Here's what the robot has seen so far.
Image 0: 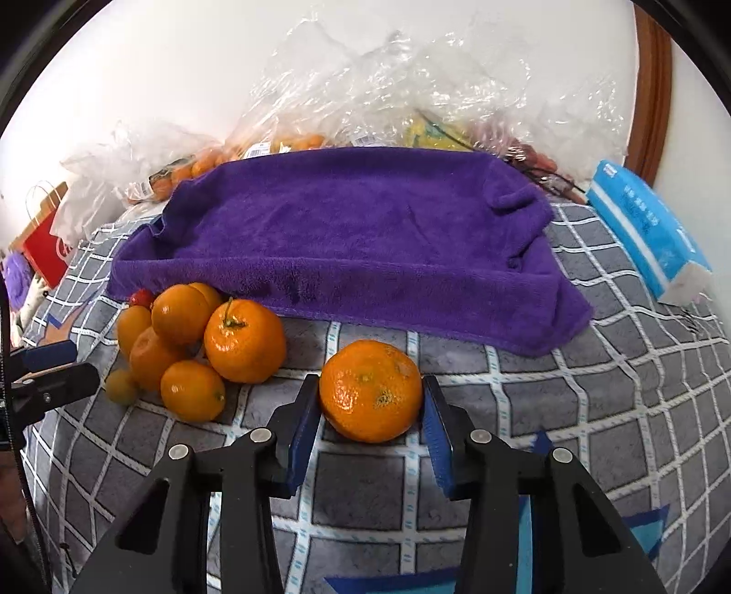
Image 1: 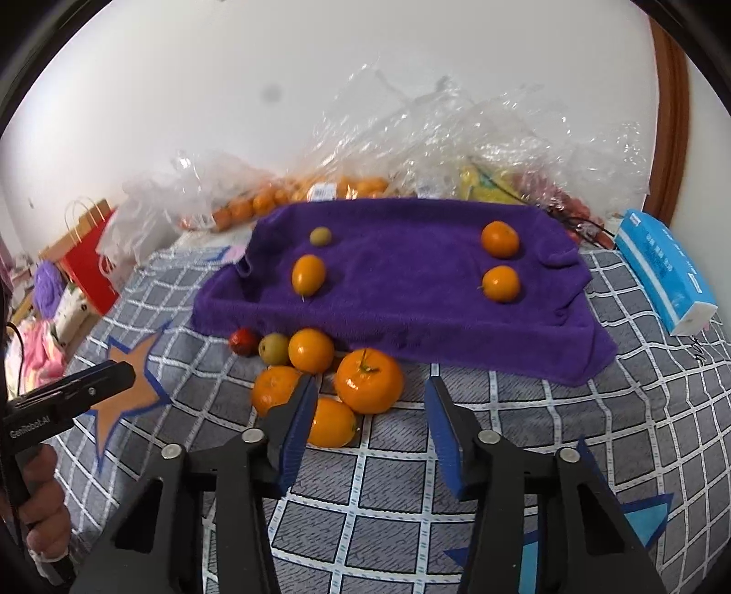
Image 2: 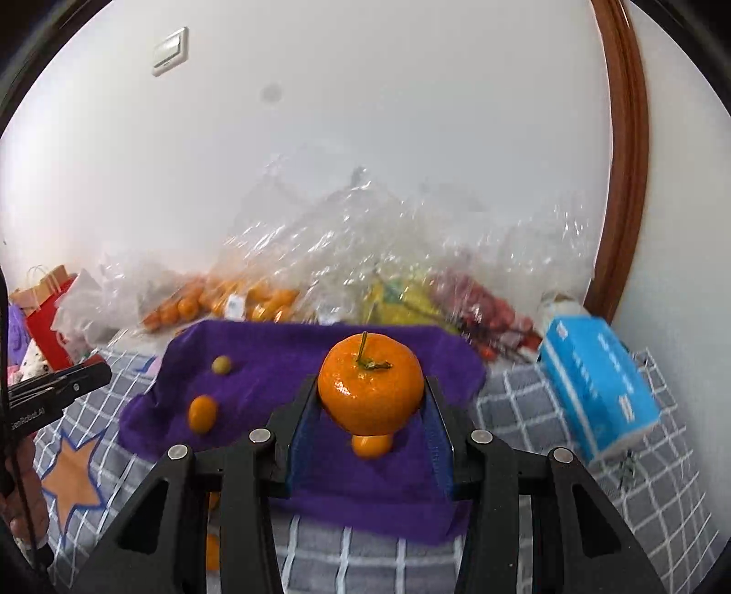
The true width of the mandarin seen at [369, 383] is four centimetres.
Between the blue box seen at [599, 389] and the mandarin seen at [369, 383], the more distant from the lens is the blue box.
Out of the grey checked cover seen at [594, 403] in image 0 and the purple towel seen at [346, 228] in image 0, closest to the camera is the grey checked cover.
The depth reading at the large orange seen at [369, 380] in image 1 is sixteen centimetres.
